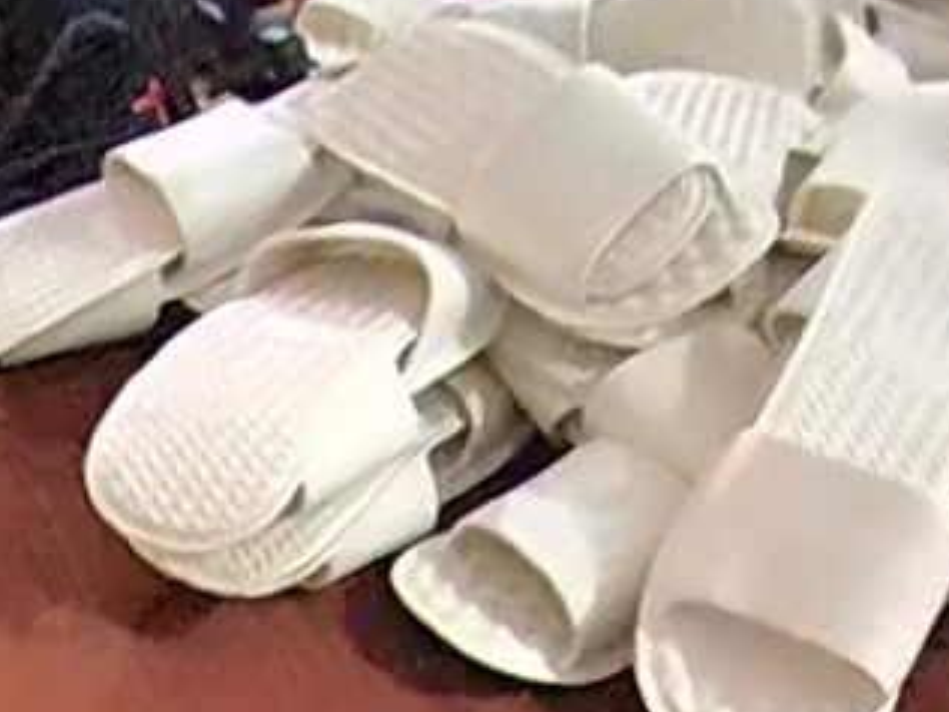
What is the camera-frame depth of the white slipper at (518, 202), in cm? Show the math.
Edge pixels: (388, 40), (712, 299)
Physical size across the view ≈ 19.4 cm
Size in the image = sqrt((712 - 388)^2 + (299 - 40)^2) = 415 px
Focal length ≈ 1700 px
Distance from the camera = focal length * physical size / size in the image = 1700 * 19.4 / 415 = 79.5 cm
